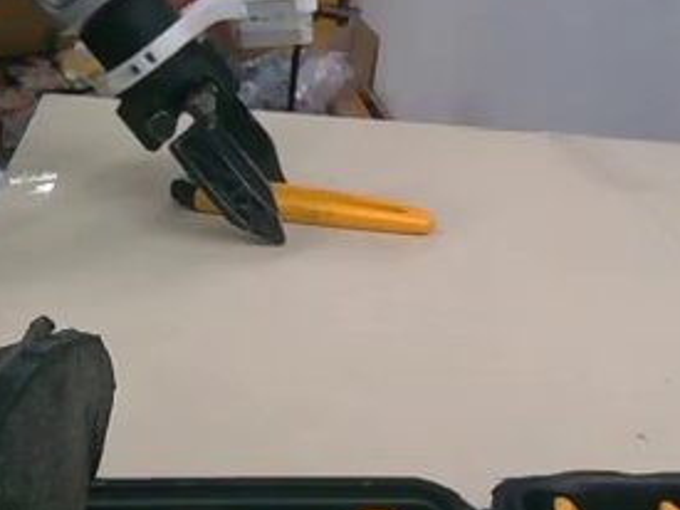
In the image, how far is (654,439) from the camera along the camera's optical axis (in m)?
0.364

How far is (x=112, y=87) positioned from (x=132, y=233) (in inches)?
2.80

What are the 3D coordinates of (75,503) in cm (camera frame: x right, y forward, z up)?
(-2.4, 9.0, -2.3)

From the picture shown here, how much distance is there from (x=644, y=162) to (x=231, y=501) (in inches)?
20.58

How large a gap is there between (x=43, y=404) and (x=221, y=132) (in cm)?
40.1

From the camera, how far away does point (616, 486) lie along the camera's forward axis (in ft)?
0.942

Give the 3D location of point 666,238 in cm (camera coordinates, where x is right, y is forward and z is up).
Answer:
(19.2, 56.6, 0.9)

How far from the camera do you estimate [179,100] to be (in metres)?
0.476

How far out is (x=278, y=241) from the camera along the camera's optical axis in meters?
0.488

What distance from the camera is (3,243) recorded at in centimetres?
45.7

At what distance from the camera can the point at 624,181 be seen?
659 millimetres

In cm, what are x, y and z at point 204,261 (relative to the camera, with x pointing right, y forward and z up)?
(-6.4, 46.2, -0.3)

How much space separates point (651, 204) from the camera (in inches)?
24.44

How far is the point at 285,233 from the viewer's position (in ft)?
1.658

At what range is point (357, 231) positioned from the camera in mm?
520
